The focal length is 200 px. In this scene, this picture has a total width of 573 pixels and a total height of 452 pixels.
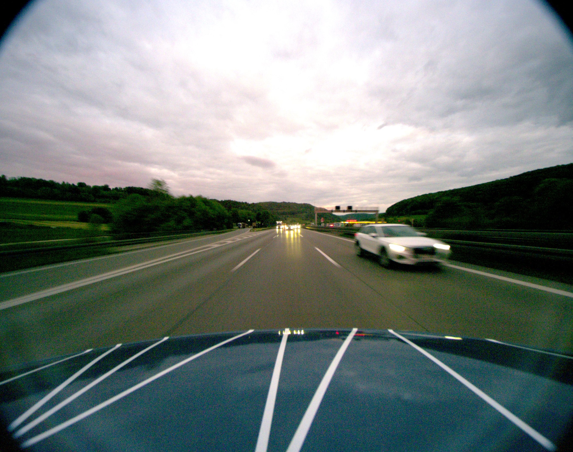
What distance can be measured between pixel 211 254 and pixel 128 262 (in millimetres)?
4000

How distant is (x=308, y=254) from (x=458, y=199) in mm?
56363

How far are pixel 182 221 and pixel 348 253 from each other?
134 feet

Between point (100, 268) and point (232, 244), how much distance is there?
10.8 m

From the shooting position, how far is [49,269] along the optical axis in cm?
874

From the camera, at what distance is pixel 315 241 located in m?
18.5

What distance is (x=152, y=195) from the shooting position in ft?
172

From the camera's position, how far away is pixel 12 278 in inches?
284

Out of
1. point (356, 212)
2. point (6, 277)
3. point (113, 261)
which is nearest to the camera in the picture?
point (6, 277)

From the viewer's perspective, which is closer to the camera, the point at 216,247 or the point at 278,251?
the point at 278,251

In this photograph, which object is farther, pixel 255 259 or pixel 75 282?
pixel 255 259

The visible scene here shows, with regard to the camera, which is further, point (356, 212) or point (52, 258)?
point (356, 212)

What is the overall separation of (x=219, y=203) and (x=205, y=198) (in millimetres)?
21275

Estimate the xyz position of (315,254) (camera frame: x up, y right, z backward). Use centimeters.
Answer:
(-138, 147, -1056)

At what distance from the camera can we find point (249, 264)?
29.6 feet

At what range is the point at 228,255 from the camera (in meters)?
11.8

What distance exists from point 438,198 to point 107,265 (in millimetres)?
65300

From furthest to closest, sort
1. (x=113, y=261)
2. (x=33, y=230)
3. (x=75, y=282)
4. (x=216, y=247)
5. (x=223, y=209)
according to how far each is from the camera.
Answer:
(x=33, y=230) > (x=223, y=209) > (x=216, y=247) > (x=113, y=261) > (x=75, y=282)

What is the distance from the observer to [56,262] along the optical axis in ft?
32.3

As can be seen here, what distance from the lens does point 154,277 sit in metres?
7.02

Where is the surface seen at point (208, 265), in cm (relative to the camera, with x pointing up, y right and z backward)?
(-165, -353, -895)

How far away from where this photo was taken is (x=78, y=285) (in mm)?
6142

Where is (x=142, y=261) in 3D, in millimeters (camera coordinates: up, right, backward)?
(-1714, -7566, -10472)
